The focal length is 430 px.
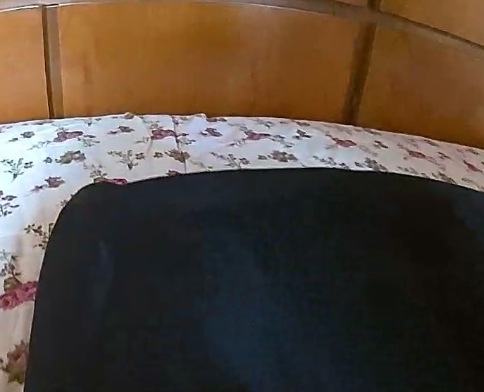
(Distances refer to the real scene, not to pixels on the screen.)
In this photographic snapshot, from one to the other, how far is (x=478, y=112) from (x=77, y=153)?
628mm

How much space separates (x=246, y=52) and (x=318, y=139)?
5.77 inches

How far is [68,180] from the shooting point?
33.0 cm

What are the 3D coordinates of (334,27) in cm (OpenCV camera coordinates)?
(12.5, -22.7, 53.5)

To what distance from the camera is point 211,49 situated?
1.684ft

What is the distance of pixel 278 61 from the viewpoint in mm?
542

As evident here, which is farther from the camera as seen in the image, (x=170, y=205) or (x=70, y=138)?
(x=70, y=138)

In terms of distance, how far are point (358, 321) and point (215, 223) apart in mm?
75

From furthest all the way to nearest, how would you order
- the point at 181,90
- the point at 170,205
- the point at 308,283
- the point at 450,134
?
the point at 450,134, the point at 181,90, the point at 170,205, the point at 308,283

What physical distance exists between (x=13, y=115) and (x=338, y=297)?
46.7 cm

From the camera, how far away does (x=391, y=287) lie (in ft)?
0.595

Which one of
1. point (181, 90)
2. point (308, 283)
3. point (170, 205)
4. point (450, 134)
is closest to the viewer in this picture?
point (308, 283)

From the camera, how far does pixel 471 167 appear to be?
0.534m

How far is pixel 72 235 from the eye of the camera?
0.185 metres

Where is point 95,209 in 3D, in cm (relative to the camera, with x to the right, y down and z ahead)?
(-7.0, 0.5, 20.0)

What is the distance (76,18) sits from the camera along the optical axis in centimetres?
45.0

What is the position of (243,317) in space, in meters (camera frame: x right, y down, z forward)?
(0.001, 0.046, 0.159)

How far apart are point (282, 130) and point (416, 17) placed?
0.286 meters

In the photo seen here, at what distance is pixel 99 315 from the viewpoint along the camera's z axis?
15.0 centimetres

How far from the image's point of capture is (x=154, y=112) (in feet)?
1.749

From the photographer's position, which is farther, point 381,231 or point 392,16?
point 392,16

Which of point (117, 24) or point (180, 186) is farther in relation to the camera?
point (117, 24)

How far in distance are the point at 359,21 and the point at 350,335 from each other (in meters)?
0.492
